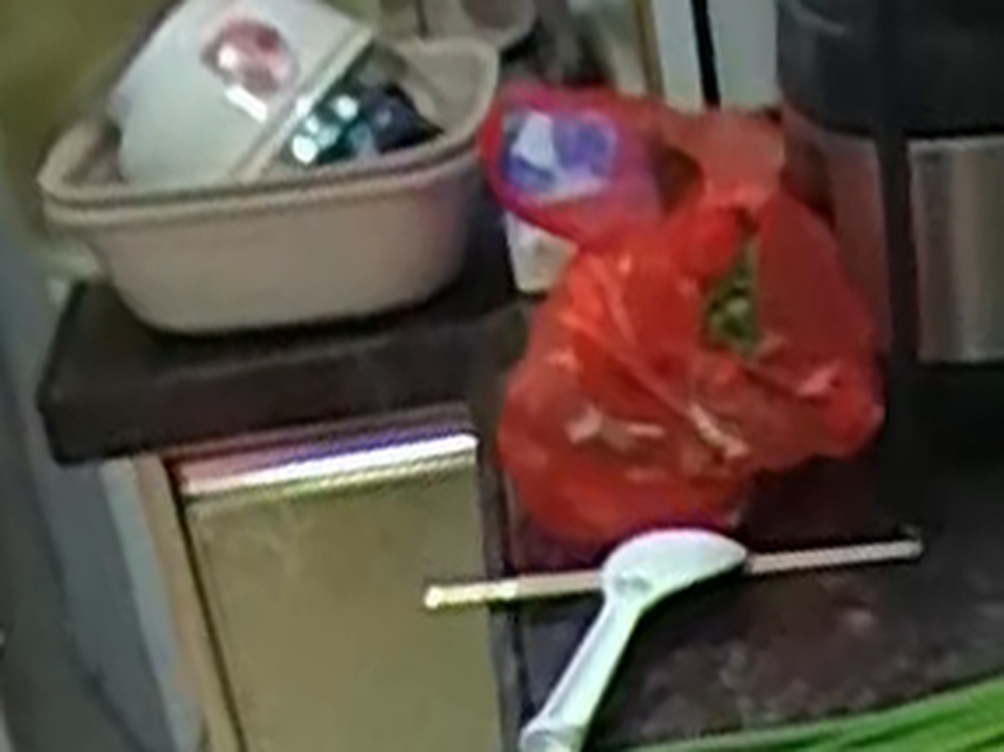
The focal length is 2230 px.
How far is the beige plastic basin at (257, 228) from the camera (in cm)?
145.7
